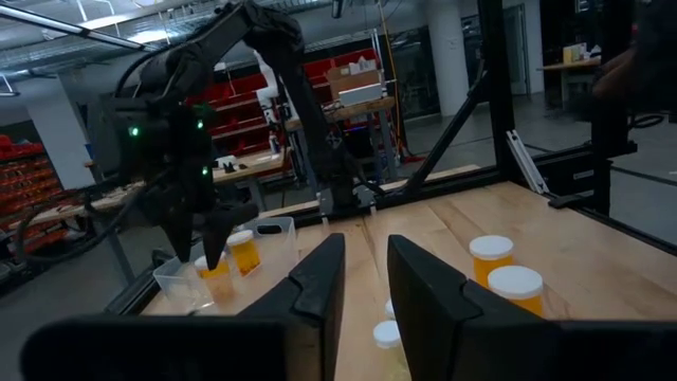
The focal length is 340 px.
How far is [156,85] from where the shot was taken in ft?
1.273

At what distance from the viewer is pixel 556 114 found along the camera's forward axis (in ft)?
13.895

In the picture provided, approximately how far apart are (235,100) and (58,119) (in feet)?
9.028

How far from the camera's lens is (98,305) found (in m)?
2.562

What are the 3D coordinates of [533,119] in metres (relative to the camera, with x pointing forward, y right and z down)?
(4.272, 2.419, -0.935)

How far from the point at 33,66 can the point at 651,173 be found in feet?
22.118

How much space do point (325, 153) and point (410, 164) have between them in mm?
2986

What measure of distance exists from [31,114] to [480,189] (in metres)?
5.998

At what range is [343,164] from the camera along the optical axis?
0.719 metres

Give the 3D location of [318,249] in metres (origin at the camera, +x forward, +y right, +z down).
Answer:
(0.093, -0.006, 0.015)

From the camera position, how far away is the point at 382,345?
0.280 meters

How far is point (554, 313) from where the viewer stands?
0.345 meters

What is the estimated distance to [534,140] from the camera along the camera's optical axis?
3348mm

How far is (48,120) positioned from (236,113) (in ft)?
9.631

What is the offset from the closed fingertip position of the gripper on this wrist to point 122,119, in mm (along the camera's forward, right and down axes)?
(227, -227, -93)

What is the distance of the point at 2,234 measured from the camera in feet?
11.228

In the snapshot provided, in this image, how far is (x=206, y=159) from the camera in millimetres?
431

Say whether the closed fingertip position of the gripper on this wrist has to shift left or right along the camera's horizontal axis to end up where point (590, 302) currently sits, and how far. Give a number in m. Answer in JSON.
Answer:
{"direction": "right", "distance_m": 0.247}

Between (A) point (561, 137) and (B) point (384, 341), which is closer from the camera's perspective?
(B) point (384, 341)

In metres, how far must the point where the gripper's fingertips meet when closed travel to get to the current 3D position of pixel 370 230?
0.547

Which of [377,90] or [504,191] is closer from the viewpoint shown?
[504,191]

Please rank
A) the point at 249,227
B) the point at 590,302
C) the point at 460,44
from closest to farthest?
the point at 590,302, the point at 249,227, the point at 460,44

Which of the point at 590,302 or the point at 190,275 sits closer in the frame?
the point at 590,302

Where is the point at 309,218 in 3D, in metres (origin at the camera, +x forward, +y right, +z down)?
(0.753, -0.069, 0.055)

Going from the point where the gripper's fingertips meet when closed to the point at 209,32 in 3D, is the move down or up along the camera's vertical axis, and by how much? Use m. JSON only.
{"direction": "up", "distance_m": 0.233}

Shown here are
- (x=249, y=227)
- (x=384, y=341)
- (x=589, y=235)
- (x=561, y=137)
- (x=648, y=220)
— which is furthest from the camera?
(x=561, y=137)

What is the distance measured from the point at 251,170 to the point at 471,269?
187.9 cm
